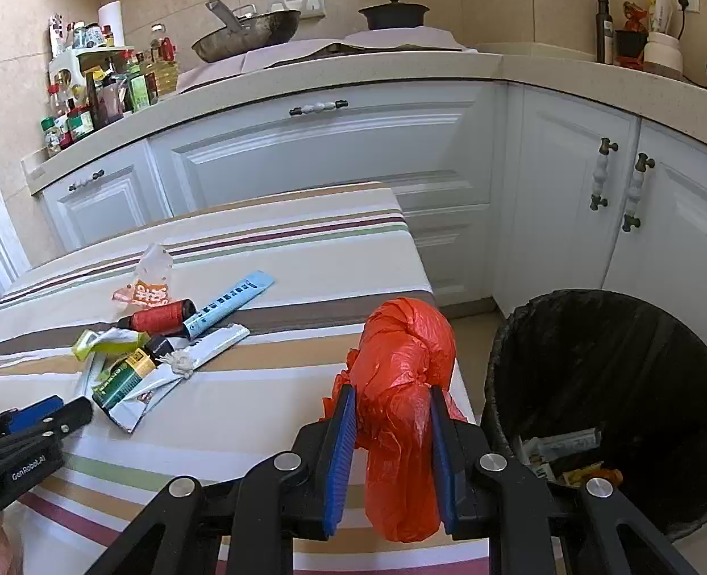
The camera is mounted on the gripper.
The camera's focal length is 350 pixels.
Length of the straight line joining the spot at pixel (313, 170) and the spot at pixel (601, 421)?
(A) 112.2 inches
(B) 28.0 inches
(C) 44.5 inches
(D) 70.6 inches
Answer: (B) 28.0 inches
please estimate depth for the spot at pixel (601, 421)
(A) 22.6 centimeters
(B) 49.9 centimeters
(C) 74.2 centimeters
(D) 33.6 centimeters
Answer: (D) 33.6 centimeters
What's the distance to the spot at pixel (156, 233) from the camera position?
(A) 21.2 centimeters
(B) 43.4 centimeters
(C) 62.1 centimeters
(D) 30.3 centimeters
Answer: (B) 43.4 centimeters
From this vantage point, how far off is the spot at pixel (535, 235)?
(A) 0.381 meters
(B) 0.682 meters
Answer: (B) 0.682 meters
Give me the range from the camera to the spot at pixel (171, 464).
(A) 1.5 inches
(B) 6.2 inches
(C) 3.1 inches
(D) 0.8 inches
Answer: (B) 6.2 inches
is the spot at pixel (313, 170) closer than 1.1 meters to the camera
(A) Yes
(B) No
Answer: (A) Yes
